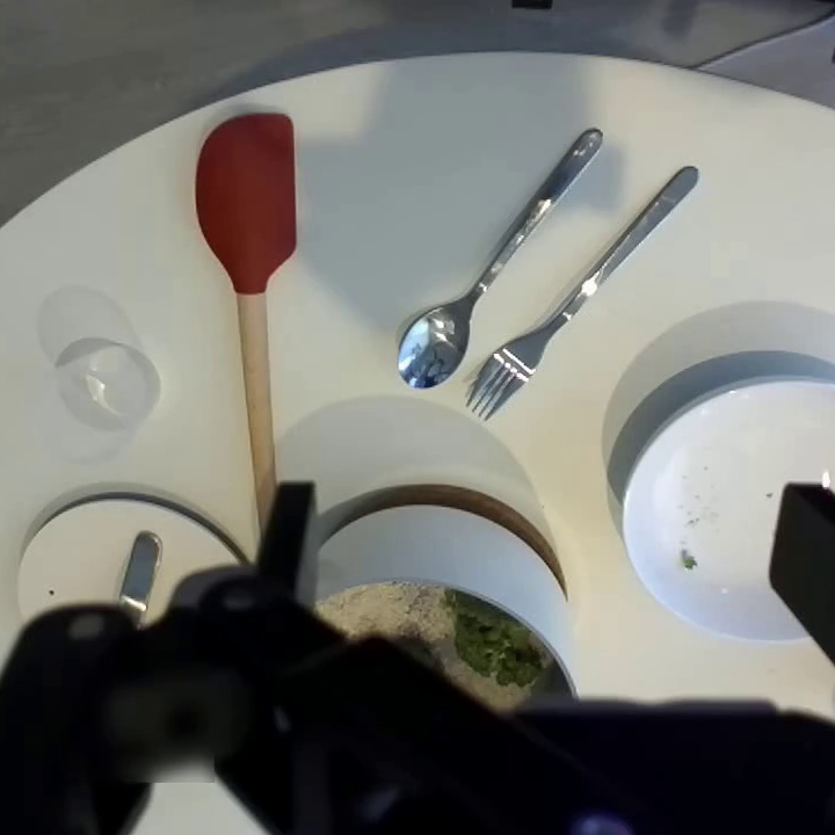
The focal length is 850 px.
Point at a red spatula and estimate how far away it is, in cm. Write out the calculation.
Pixel: (245, 164)
Edge pixels: (243, 116), (250, 448)
Apparent size = √((250 - 243)² + (448 - 116)²) = 332 px
True size ≈ 21.9 cm
Depth = focal length · true size / apparent size = 850 · 21.9 / 332 = 56.1 cm
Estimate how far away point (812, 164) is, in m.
0.479
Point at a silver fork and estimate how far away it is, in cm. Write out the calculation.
Pixel: (508, 369)
Edge pixels: (469, 408), (697, 180)
Apparent size = √((697 - 469)² + (408 - 180)²) = 322 px
True size ≈ 19.5 cm
Depth = focal length · true size / apparent size = 850 · 19.5 / 322 = 51.5 cm
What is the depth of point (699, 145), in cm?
48.3
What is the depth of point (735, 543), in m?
0.568
